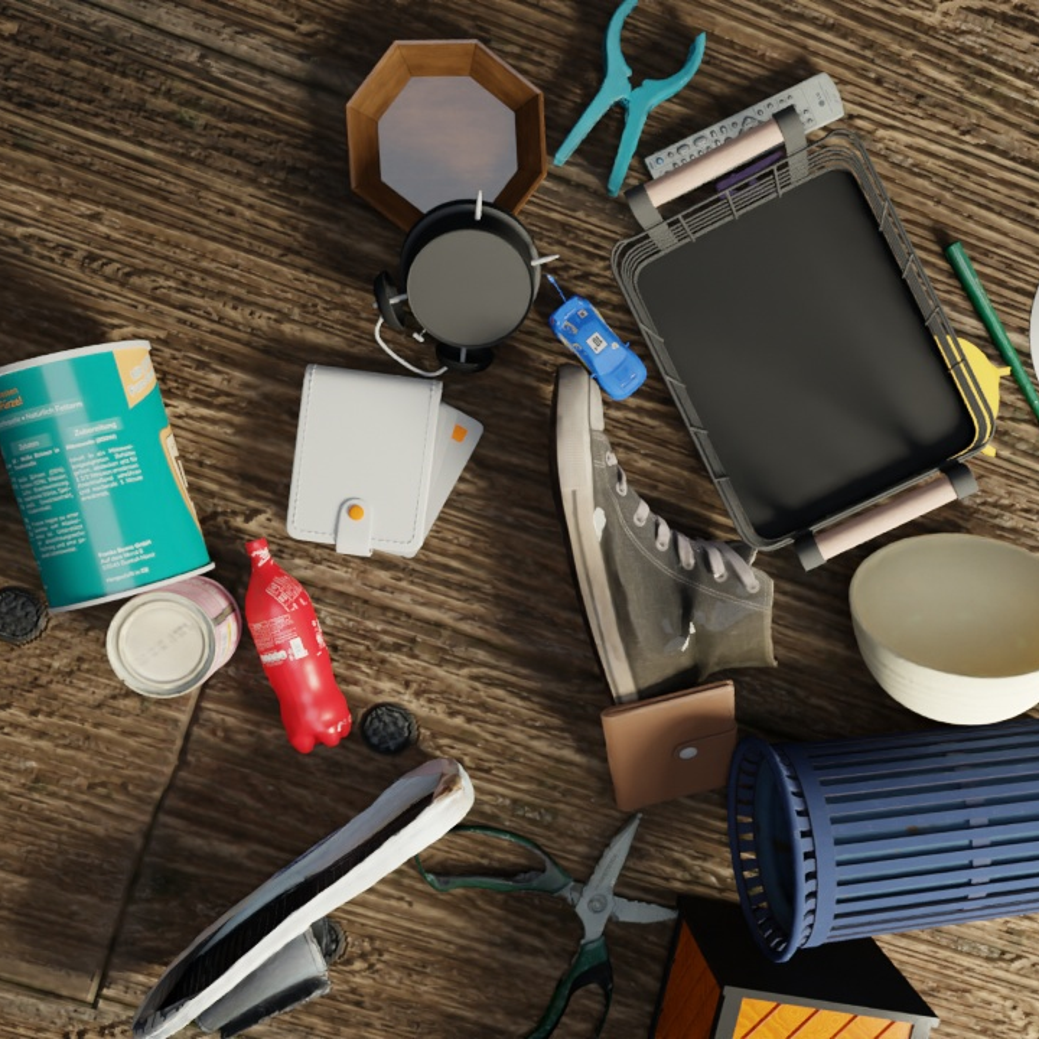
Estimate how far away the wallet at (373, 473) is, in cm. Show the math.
Edges: (299, 410), (482, 434)
True span parallel to the image plane ≈ 12.0 cm
Span in the image = sqrt((482 - 299)^2 + (434 - 410)^2) = 185 px
Focal length ≈ 1320 px
Depth = focal length * true span / span in the image = 1320 * 12.0 / 185 = 85.6 cm
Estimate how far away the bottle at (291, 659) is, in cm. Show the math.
Edges: (253, 539), (325, 746)
True span parallel to the image plane ≈ 14.2 cm
Span in the image = sqrt((325 - 253)^2 + (746 - 539)^2) = 219 px
Depth = focal length * true span / span in the image = 1320 * 14.2 / 219 = 85.6 cm
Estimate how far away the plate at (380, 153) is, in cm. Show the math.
Edges: (347, 134), (545, 134)
True span parallel to the image plane ≈ 12.7 cm
Span in the image = 545 - 347 = 198 px
Depth = focal length * true span / span in the image = 1320 * 12.7 / 198 = 84.7 cm
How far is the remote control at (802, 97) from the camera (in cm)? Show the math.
Edges: (644, 185), (838, 91)
True span parallel to the image plane ≈ 14.3 cm
Span in the image = sqrt((838 - 644)^2 + (185 - 91)^2) = 216 px
Depth = focal length * true span / span in the image = 1320 * 14.3 / 216 = 87.4 cm
